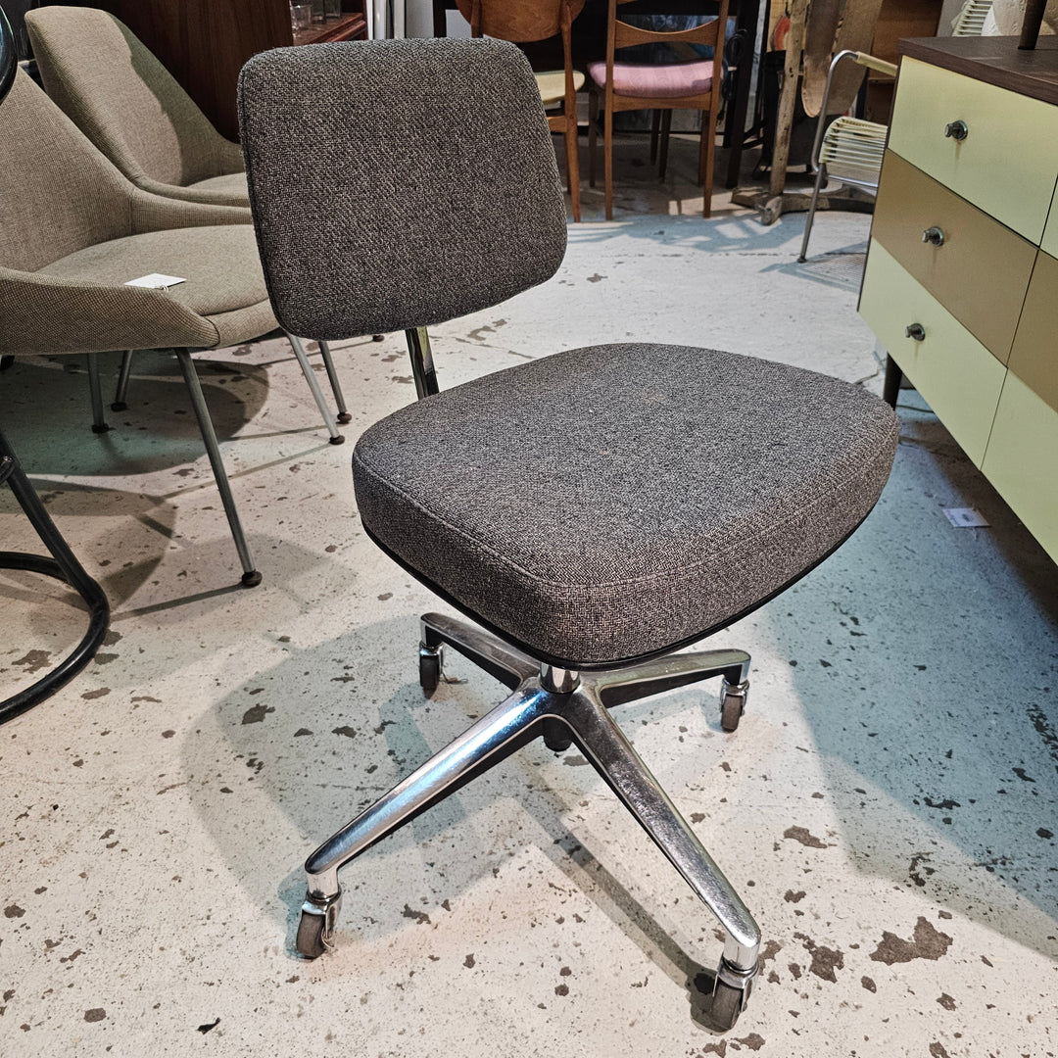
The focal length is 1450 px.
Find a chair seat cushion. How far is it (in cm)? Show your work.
Pixel: (624, 492)
Endpoints: (361, 517), (890, 462)
Apparent size = sqrt((890 - 361)**2 + (517 - 462)**2) = 532 px
True size ~ 50.1 cm
Distance = focal length * true size / apparent size = 1450 * 50.1 / 532 = 136.6 cm
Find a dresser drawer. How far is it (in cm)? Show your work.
Pixel: (936, 356)
Endpoints: (868, 254), (988, 432)
Apparent size = sqrt((988 - 868)**2 + (432 - 254)**2) = 215 px
True size ~ 31.6 cm
Distance = focal length * true size / apparent size = 1450 * 31.6 / 215 = 213.1 cm
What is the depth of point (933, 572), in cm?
208.5
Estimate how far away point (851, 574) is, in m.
2.084
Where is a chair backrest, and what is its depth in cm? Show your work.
Pixel: (398, 182)
Endpoints: (249, 167), (563, 201)
Apparent size = sqrt((563 - 249)**2 + (201 - 167)**2) = 316 px
True size ~ 33.4 cm
Distance = focal length * true size / apparent size = 1450 * 33.4 / 316 = 153.3 cm
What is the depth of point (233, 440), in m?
2.521
